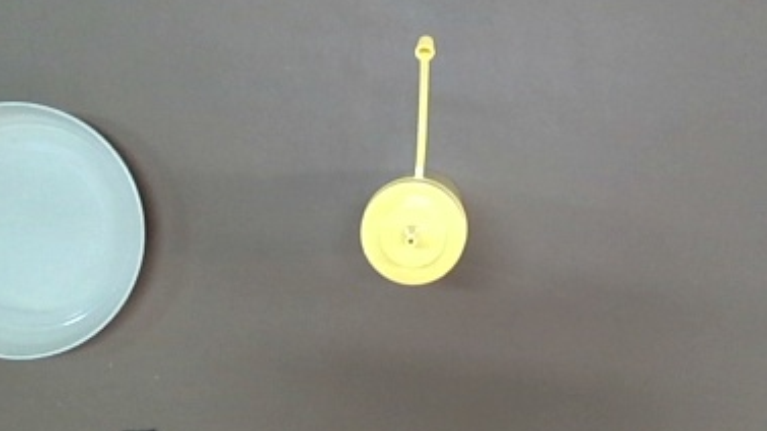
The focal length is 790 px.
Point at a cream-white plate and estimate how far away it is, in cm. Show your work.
Location: (19, 232)
Endpoints: (16, 102), (16, 358)
Size in pixels = 358 - 102 = 256 px
True size ≈ 19.8 cm
Distance from the camera = focal length * true size / size in pixels = 790 * 19.8 / 256 = 61.1 cm
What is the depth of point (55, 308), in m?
0.62
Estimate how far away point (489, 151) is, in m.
0.62
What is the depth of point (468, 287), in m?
0.62
